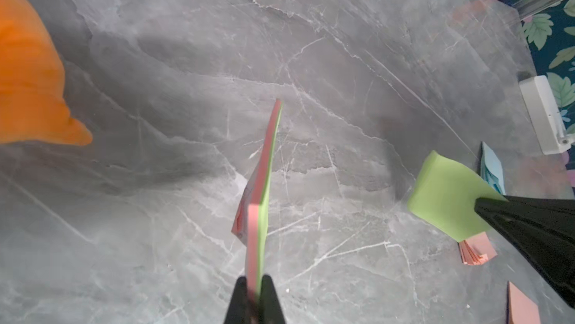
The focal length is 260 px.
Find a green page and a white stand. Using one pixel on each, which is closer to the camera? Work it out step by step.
Green page: at (449, 186), depth ≈ 22.2 cm
White stand: at (554, 141), depth ≈ 48.6 cm
Comparison: 22.2 < 48.6
Answer: green page
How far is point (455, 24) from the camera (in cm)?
45.0
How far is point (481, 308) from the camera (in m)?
0.317
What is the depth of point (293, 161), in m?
0.239
